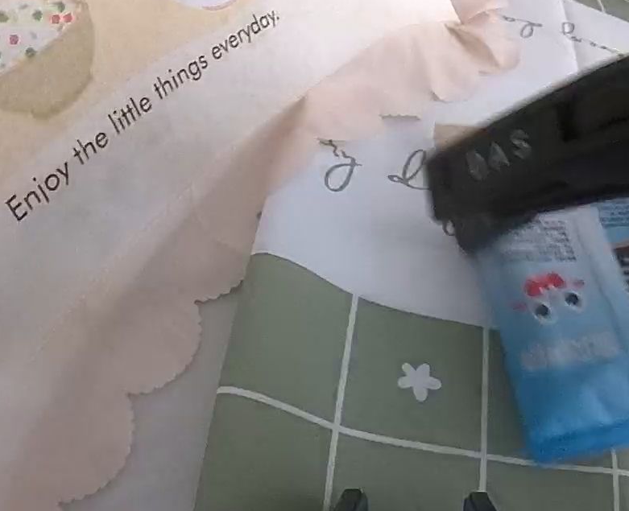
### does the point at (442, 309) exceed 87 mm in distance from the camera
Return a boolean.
True

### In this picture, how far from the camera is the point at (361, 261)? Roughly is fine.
21 cm.

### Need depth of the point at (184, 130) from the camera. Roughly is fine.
19 cm.

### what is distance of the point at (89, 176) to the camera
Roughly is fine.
16 cm.

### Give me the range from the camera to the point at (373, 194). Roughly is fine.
23 cm.

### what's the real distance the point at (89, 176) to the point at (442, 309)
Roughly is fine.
12 cm.

